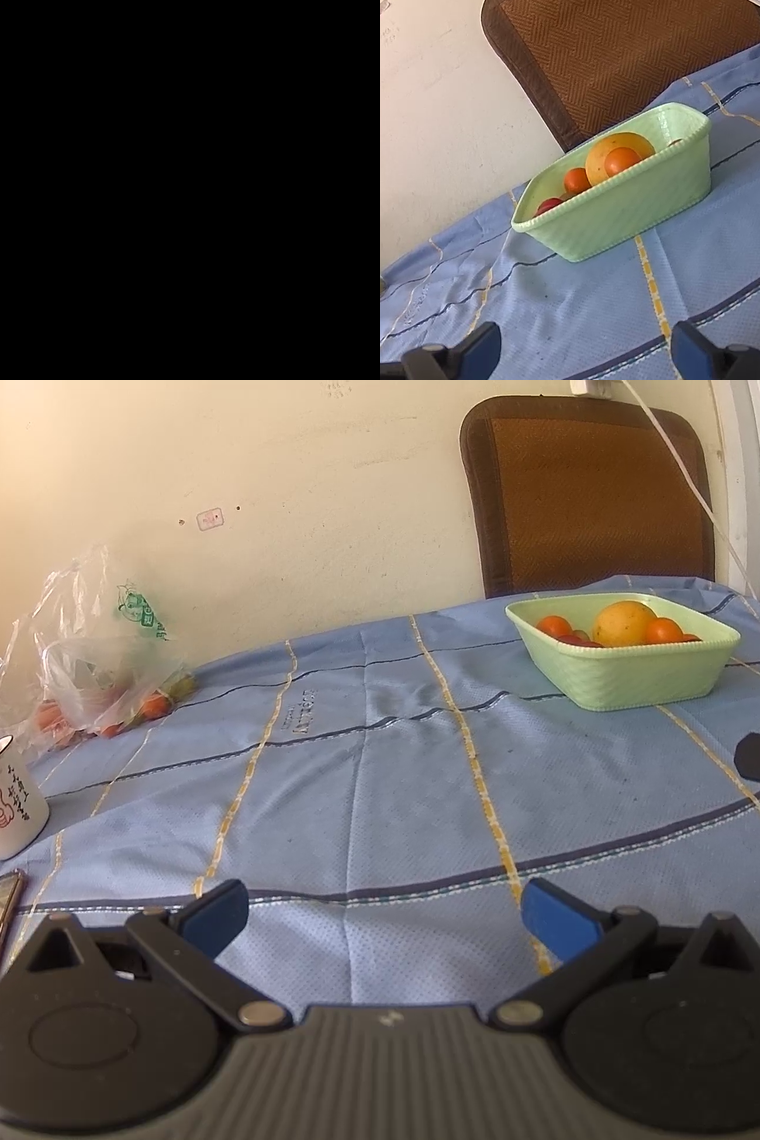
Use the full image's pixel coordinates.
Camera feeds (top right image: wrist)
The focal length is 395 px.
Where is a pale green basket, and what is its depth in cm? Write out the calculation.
Pixel: (619, 214)
Endpoints: (525, 234), (709, 136)
Size in the image = sqrt((709 - 525)^2 + (234 - 136)^2) = 208 px
Physical size ≈ 15.2 cm
Distance = focal length * physical size / size in the image = 395 * 15.2 / 208 = 28.9 cm
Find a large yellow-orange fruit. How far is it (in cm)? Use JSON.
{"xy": [597, 160], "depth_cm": 32.5}
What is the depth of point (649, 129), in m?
0.403
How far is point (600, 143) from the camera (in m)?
0.329
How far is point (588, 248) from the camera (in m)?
0.303
